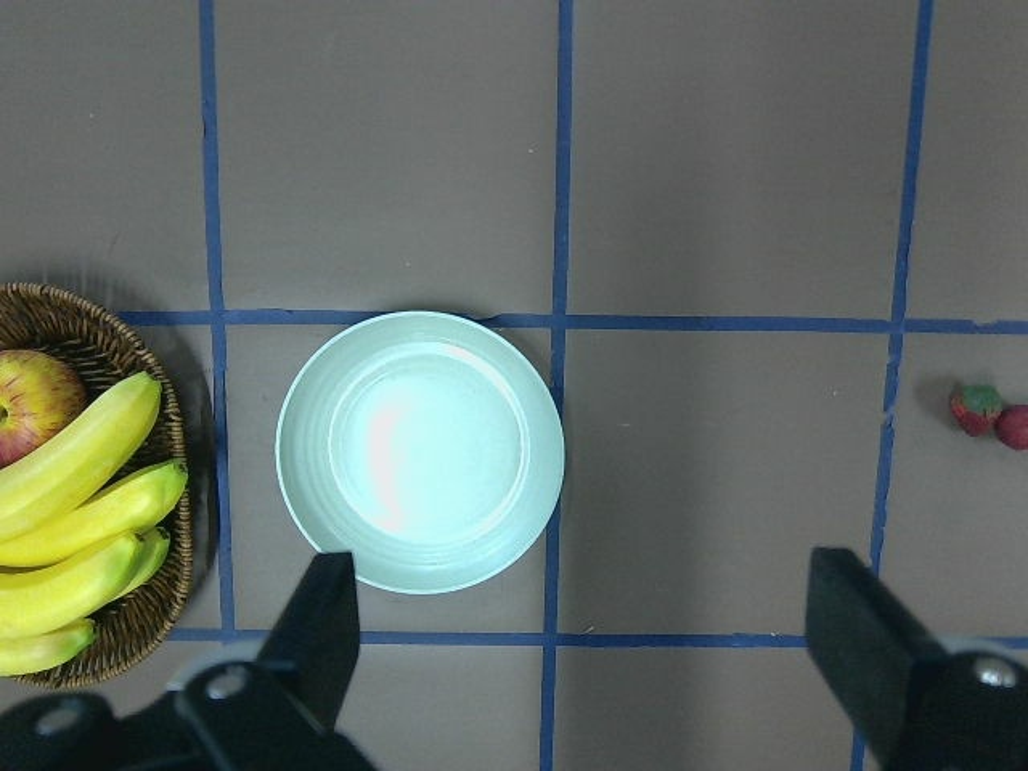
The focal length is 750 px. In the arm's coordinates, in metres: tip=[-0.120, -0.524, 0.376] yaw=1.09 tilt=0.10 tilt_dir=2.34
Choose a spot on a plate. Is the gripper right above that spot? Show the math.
Plate: pixel (420, 437)
Where the gripper would land: (540, 381)
Gap right in the image ≈ -0.086 m
Gap up in the image ≈ -0.041 m
Image right, in the arm's axes = (cos(yaw), sin(yaw)) = (cos(1.09), sin(1.09)) = (0.462, 0.887)
Image up, in the arm's axes = (-sin(yaw), cos(yaw)) = (-0.887, 0.462)
Move = gap right · image right + gap up · image up = -0.086 · (0.462, 0.887) + (-0.041) · (-0.887, 0.462) = (-0.003, -0.095) m
Goal = tip + move = (-0.120, -0.524) + (-0.003, -0.095) = (-0.123, -0.619) m
Length of the move = √((-0.003)² + (-0.095)²) = 0.095 m
Lined up (within 0.02 m)? 0.095 ≥ 0.02, so no
